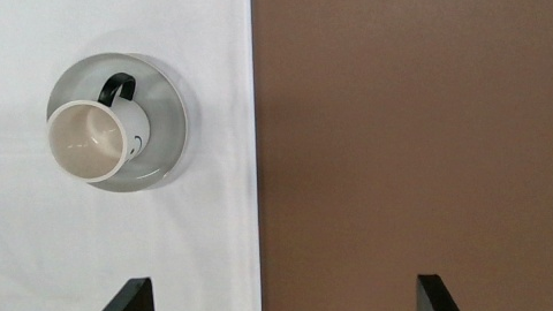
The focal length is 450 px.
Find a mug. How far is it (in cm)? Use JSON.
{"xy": [100, 134], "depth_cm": 59.4}
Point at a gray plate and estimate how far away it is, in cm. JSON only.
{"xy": [83, 82], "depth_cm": 58.2}
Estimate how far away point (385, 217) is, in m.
0.607
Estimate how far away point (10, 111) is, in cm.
59.9
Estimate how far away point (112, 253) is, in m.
0.629
